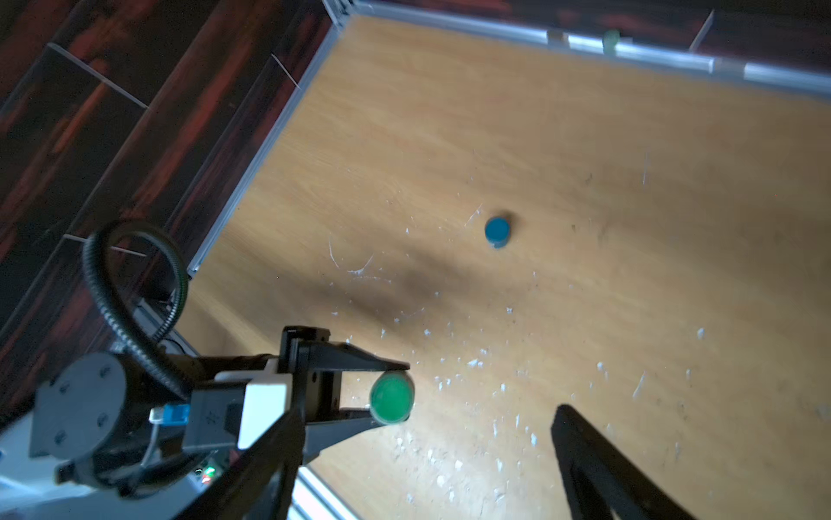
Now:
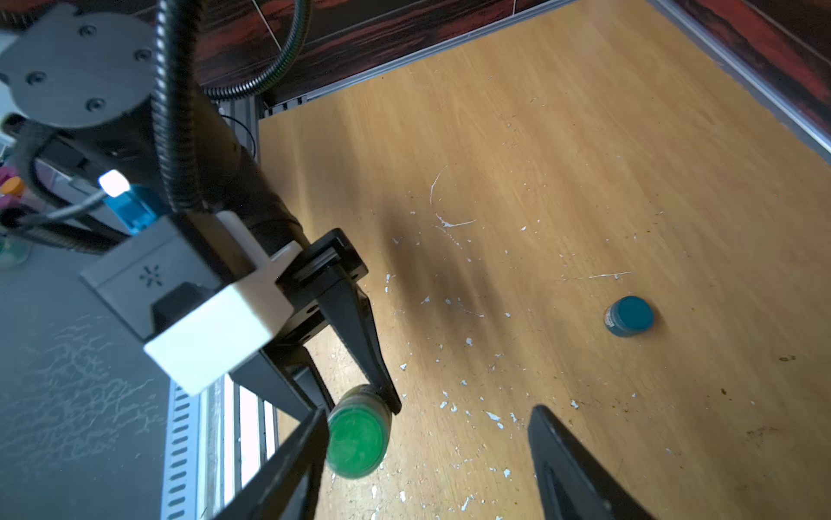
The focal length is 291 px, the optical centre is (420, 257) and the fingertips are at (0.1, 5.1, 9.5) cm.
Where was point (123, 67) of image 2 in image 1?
[99, 385]
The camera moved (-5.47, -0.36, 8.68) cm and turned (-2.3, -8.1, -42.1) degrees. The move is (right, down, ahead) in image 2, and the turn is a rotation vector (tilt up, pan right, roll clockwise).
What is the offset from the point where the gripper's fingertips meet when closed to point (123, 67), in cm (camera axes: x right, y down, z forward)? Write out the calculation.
In image 1: (99, 385)
Lens distortion: small, but non-square pixels can throw off triangulation
Depth ≈ 12.2 cm
Right of the camera ≈ -12.5 cm
Down from the camera ≈ -7.4 cm
Offset = (right, down, depth) − fingertips = (-12.5, -7.4, 12.2) − (0.1, 5.1, 9.5) = (-12.6, -12.5, 2.7) cm
Would the fingertips close on that exact spot? no
